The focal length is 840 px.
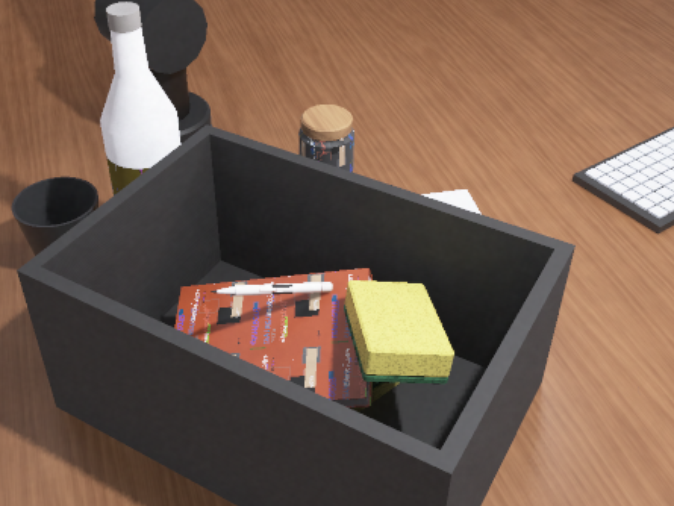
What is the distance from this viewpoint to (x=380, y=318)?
0.704m

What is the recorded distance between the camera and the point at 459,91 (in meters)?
1.249

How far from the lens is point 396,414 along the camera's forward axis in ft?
2.575

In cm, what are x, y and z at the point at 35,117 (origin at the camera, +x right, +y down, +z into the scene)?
(-43.0, -19.3, 118.0)

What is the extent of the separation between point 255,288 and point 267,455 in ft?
0.539

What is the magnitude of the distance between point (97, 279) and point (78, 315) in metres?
0.092

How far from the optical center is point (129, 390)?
27.30 inches

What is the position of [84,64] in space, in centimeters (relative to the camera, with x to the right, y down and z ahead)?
(-39.8, -29.6, 130.3)

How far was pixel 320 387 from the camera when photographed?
73.4 centimetres

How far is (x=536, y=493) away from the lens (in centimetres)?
72.8

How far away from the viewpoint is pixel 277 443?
2.042ft

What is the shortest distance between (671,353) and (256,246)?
432 mm

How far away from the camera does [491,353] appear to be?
0.816 m

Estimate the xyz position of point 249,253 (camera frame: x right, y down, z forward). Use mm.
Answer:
(-96, 1, 913)

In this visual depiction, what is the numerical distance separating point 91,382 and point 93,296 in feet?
0.339

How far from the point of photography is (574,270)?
94.7cm
